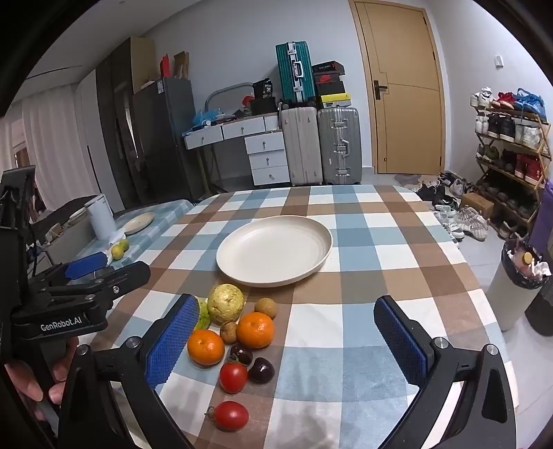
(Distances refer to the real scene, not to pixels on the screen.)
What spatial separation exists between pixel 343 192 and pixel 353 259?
12.44 inches

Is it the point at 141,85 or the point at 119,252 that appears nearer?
the point at 119,252

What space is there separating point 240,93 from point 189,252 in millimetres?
2271

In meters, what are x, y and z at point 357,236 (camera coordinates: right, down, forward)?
(0.138, -0.006, 0.399)

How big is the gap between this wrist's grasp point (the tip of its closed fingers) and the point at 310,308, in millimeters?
155

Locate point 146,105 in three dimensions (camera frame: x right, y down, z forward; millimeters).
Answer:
(-1570, -1496, 1632)

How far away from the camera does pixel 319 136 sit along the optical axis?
1727 millimetres

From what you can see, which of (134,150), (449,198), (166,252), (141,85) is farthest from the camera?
(134,150)

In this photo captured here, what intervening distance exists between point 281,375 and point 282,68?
2068 mm

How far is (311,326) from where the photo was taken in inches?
9.68

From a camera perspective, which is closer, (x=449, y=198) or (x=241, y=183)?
(x=449, y=198)

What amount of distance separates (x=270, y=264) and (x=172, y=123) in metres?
2.226

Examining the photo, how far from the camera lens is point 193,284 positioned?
0.337m

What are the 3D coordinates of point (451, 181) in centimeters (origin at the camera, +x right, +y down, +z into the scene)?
(182.0, -63.8, 175.1)

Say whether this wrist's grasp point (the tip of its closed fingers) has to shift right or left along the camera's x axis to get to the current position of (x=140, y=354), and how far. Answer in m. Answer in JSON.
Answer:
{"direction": "left", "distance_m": 0.056}

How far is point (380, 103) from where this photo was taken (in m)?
1.859

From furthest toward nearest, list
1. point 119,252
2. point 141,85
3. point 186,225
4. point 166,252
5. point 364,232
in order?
point 141,85, point 119,252, point 186,225, point 166,252, point 364,232

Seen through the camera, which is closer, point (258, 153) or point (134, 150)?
point (258, 153)

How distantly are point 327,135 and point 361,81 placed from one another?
3.178 feet

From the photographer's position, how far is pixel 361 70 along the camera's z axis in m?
1.681

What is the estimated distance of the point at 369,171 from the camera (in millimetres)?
2332

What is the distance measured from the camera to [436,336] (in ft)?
0.624

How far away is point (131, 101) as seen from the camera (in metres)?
1.638

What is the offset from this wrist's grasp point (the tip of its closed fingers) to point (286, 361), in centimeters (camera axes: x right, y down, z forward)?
(-0.1, 9.9, 8.0)

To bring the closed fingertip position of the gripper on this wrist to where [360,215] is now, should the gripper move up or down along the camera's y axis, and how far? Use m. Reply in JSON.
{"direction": "up", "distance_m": 0.091}

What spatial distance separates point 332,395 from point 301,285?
0.558ft

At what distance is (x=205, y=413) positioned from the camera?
0.501ft
